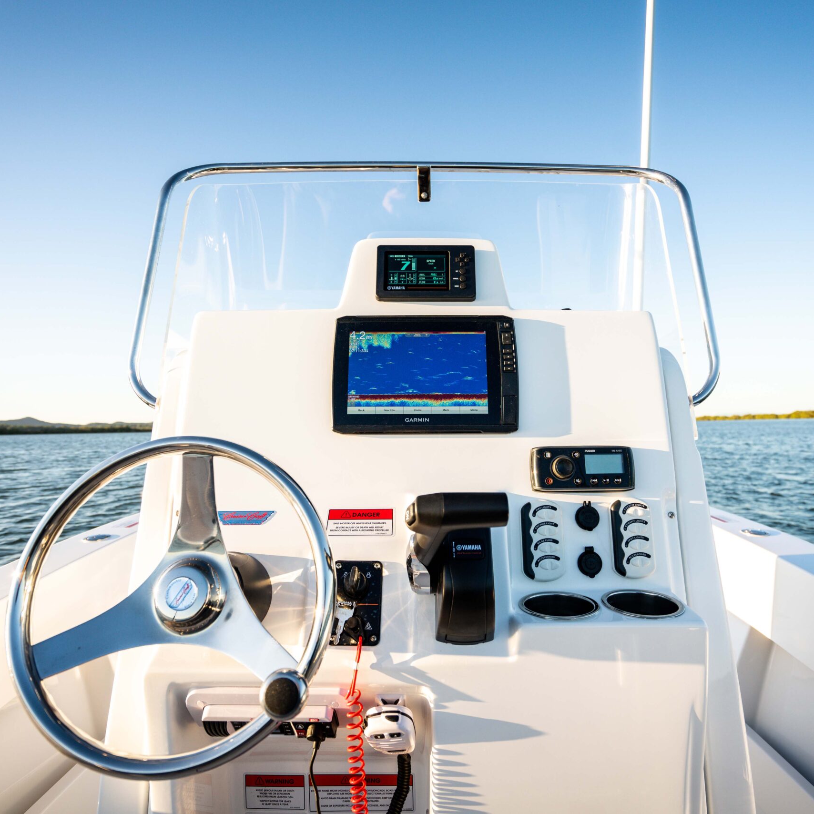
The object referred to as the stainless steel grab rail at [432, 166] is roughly 1028 millimetres long.
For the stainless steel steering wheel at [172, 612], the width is 387 millimetres.
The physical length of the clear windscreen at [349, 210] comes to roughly 1054 millimetres.
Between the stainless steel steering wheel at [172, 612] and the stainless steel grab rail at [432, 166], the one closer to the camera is the stainless steel steering wheel.
